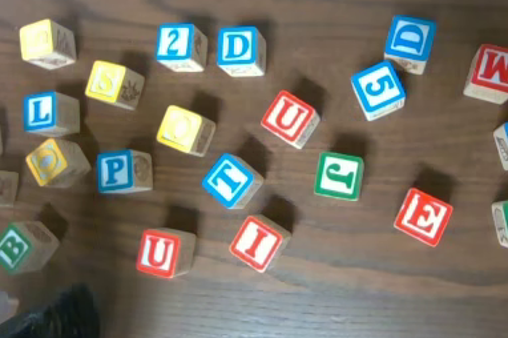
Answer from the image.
**Question:** How much does the wrist need to advance for the fingertips to be even with the yellow-faced cube seen at (186, 132)? Answer in a sentence.
**Answer:** The fingertips would come level with the yellow-faced cube seen at (186, 132) after a forward move of 9.0 in.

**Question:** In this wrist-cam shot, is the yellow-faced cube seen at (186, 132) on the left or the right side of the fingers? Answer in a sentence.
**Answer:** The lateral correction needed for the yellow-faced cube seen at (186, 132) is to the left.

**Question:** In 3D, how far are the fingertips from the light-wood cube seen at (59, 165)? Answer in a sentence.
**Answer:** The gap from the gripper tips to the light-wood cube seen at (59, 165) is around 12.4 in.

**Question:** How far apart are the jaw tips and the red-lettered cube seen at (422, 220)? Answer in a sentence.
**Answer:** The distance separating the red-lettered cube seen at (422, 220) from the fingertips is 8.2 in.

